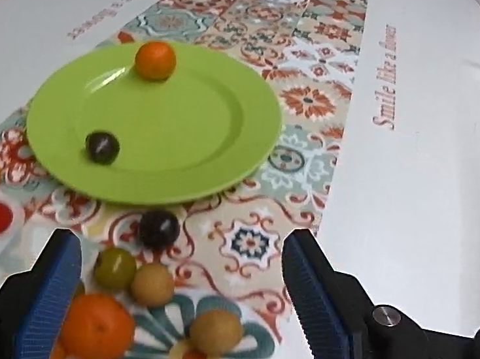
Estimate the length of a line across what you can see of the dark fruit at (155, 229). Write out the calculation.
Actual span ≈ 2.7 cm
Edges: (138, 229), (180, 229)
Apparent span = 180 - 138 = 42 px
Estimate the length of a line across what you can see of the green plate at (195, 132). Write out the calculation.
Actual span ≈ 21.8 cm
Edges: (26, 128), (281, 120)
Apparent span = sqrt((281 - 26)^2 + (128 - 120)^2) = 255 px
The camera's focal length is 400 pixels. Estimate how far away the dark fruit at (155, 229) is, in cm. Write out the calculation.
Distance = focal length * actual span / apparent span = 400 * 2.7 / 42 = 25.7 cm
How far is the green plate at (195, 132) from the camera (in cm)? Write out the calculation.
Distance = focal length * actual span / apparent span = 400 * 21.8 / 255 = 34.2 cm
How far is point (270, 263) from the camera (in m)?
0.257
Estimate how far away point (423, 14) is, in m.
0.613
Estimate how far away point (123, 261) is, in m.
0.230
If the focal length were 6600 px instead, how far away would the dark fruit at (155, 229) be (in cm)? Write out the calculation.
Distance = focal length * actual span / apparent span = 6600 * 2.7 / 42 = 424.3 cm
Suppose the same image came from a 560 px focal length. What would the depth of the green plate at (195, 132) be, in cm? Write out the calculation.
Distance = focal length * actual span / apparent span = 560 * 21.8 / 255 = 47.9 cm
